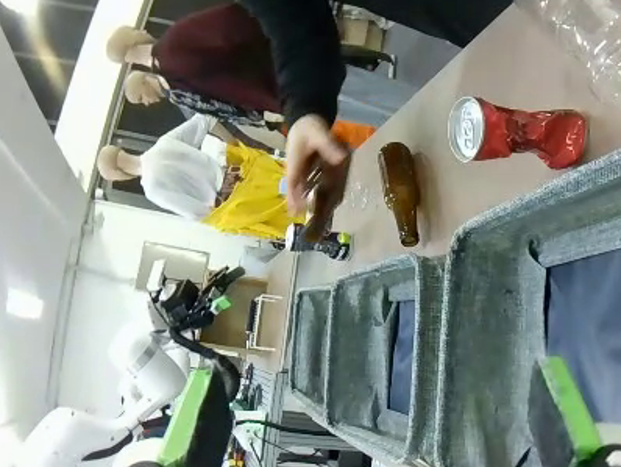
[request] How far is point (251, 81) from me, looking through this camera?
[reply] About 2.12 m
[request] What's the depth of point (77, 239) in this frame?
[reply] About 5.66 m
[request] Quick one: depth of point (170, 191)?
[reply] About 2.64 m
[request] Point (16, 434) is how far from the camera?
[reply] About 4.11 m
[request] What's the camera's distance to point (110, 385)?
[reply] About 5.76 m
